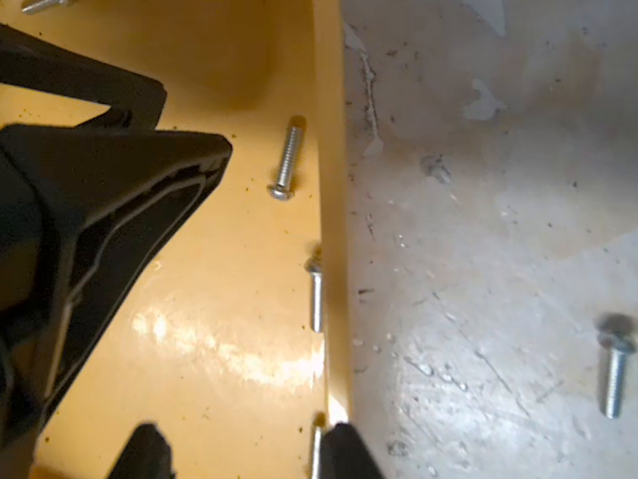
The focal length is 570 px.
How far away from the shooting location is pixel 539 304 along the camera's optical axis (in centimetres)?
18.9

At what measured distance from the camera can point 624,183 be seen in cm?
17.8

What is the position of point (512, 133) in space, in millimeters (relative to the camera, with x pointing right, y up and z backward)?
(55, 31, -179)

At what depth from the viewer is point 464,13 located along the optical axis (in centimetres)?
17.3

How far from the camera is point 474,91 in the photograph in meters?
0.178

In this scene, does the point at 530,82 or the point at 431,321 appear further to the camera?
the point at 431,321

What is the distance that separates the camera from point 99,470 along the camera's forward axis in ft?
0.754

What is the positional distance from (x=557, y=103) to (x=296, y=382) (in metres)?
0.116

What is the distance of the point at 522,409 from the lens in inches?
7.76

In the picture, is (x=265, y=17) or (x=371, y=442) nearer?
(x=265, y=17)

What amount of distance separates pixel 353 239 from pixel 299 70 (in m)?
0.055

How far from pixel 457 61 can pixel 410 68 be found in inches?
0.52

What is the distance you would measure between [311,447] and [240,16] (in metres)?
0.139

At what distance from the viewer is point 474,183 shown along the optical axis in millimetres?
184

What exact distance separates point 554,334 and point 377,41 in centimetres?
9.6

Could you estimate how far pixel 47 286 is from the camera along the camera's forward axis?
0.077 m

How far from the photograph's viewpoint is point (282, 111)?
18.7 centimetres

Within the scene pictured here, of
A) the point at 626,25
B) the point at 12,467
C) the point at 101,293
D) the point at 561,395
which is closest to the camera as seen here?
the point at 12,467

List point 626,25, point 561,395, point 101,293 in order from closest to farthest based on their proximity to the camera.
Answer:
point 101,293 → point 626,25 → point 561,395

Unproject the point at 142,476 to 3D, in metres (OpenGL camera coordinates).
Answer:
(-0.026, -0.031, -0.083)

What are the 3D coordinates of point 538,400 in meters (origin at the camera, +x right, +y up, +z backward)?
(0.063, -0.042, -0.196)
